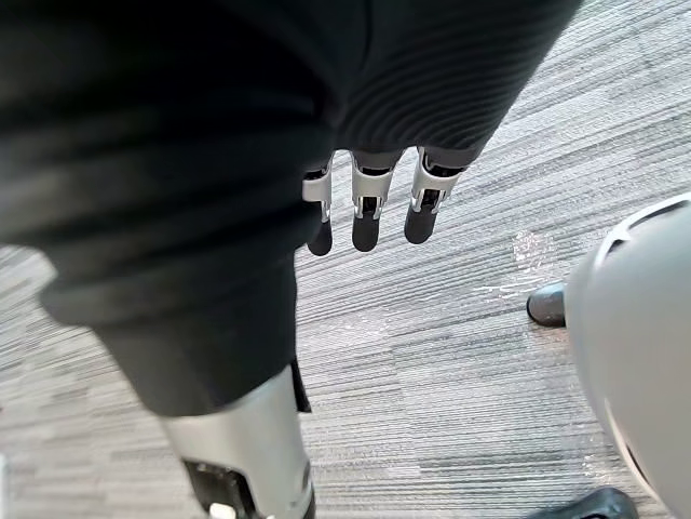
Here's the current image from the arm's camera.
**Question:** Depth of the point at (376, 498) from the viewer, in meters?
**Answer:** 0.612

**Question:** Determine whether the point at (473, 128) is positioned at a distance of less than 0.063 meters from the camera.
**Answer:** no

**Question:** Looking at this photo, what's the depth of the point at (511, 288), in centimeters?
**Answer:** 53.6

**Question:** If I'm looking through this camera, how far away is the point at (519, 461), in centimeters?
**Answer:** 51.4

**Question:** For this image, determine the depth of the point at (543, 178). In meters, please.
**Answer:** 0.527

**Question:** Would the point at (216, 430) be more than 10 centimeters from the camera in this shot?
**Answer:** no

